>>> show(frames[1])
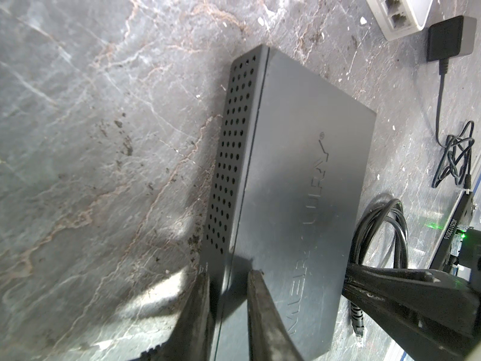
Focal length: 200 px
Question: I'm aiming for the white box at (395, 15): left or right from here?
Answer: right

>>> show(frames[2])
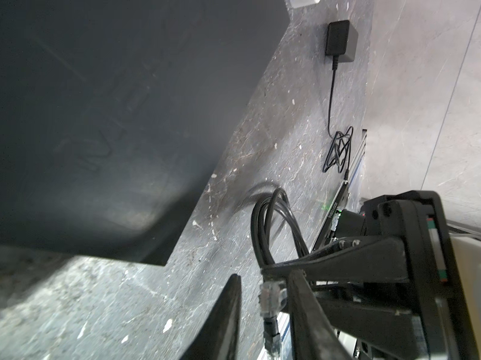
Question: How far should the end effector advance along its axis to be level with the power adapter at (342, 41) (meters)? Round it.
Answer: 0.22

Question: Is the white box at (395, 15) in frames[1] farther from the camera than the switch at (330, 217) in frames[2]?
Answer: No.

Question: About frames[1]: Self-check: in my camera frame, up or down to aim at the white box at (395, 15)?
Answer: up

